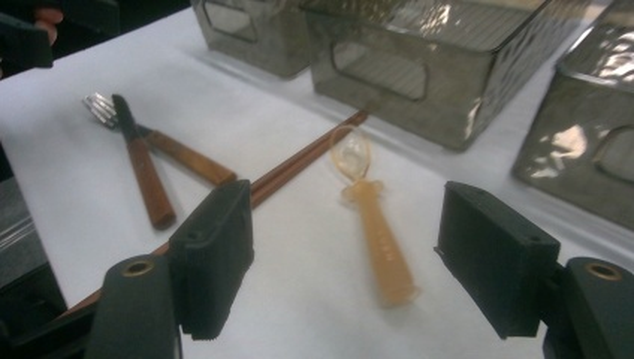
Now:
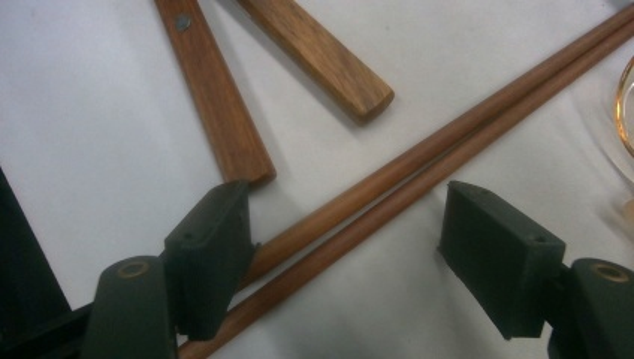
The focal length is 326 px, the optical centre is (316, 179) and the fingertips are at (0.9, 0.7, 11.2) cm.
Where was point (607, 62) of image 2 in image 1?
[337, 144]
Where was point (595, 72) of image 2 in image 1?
[332, 149]
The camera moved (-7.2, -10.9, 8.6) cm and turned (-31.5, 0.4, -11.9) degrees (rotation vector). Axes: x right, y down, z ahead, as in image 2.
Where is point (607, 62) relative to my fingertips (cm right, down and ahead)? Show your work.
Same point in image 1: (337, 144)
Lens distortion: small
Corrected for the turn = (337, 144) rotated by (31.5, -0.4, 11.9) degrees = (370, -63)
Parallax in x = 370 − 607 = -237 px
Pixels from centre = 370 − 316 = 54 px
Depth = (focal length × move right − pixels from centre × move ahead) / parallax = (326 × (-7.2) − 54 × 8.6) / (-237) = (-2347.2 − 464.4) / (-237) = -2811.6 / (-237) = 11.9 cm
Right of the camera = (x − centre x) × depth / focal length = (607 − 316) × 11.9 / 326 = 10.6 cm
Down from the camera = (y − centre y) × depth / focal length = (62 − 179) × 11.9 / 326 = -4.3 cm
From the fingertips = (right, down, depth) − fingertips = (10.6, -4.3, 11.9) − (0.9, 0.7, 11.2) = (9.7, -5.0, 0.7) cm
Between the fingers? no
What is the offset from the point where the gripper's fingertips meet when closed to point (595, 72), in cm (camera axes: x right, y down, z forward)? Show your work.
Same point in image 1: (332, 149)
Lens distortion: small
Corrected for the turn = (332, 149) rotated by (31.5, -0.4, 11.9) degrees = (362, -57)
Parallax in x = 362 − 595 = -233 px
Pixels from centre = 362 − 316 = 46 px
Depth = (focal length × move right − pixels from centre × move ahead) / parallax = (326 × (-7.2) − 46 × 8.6) / (-233) = (-2347.2 − 395.6) / (-233) = -2742.8 / (-233) = 11.8 cm
Right of the camera = (x − centre x) × depth / focal length = (595 − 316) × 11.8 / 326 = 10.1 cm
Down from the camera = (y − centre y) × depth / focal length = (72 − 179) × 11.8 / 326 = -3.9 cm
From the fingertips = (right, down, depth) − fingertips = (10.1, -3.9, 11.8) − (0.9, 0.7, 11.2) = (9.2, -4.6, 0.6) cm
Between the fingers? no
